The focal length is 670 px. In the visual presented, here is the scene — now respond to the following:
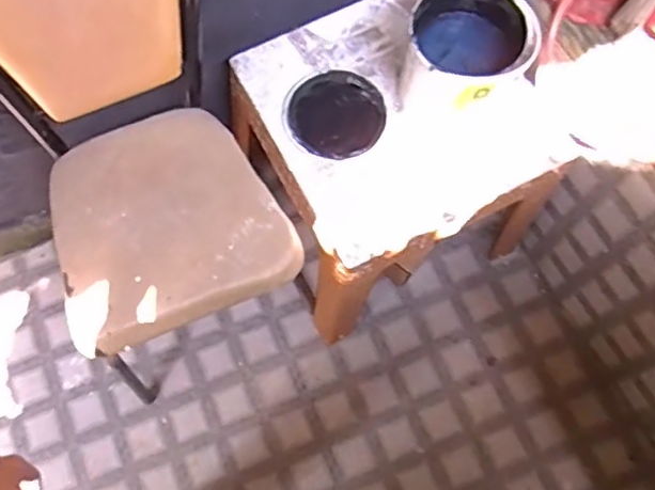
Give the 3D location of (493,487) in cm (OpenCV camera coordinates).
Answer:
(33.8, 49.9, 139.9)

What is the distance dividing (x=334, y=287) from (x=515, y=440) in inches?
19.45

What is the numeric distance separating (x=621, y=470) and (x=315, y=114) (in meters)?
0.95

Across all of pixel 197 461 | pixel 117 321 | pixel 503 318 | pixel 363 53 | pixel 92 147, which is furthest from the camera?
pixel 503 318

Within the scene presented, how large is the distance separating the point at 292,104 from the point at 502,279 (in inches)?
26.57

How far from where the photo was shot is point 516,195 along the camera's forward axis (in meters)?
1.17

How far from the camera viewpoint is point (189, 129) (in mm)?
1112

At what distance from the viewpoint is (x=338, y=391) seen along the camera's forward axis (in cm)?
144.9

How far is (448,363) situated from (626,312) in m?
0.37

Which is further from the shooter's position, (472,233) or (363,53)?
(472,233)

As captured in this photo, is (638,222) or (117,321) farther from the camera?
(638,222)

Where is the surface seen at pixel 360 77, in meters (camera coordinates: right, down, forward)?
(0.057, -0.296, 1.204)

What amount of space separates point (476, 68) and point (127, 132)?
22.67 inches

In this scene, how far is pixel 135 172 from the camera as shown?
1.08 meters

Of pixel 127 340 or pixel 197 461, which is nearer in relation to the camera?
pixel 127 340

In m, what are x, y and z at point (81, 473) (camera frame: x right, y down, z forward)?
(-0.513, 0.477, 1.362)

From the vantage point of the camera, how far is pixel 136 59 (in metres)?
0.99

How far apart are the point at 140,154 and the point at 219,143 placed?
0.13 m

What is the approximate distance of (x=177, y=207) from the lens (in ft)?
3.46

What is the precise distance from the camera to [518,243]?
152.3cm

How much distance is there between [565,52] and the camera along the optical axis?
1.17 meters

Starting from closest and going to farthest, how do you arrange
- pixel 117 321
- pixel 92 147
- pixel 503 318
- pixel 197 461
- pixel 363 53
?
pixel 117 321
pixel 92 147
pixel 363 53
pixel 197 461
pixel 503 318

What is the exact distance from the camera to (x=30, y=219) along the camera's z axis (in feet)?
4.71
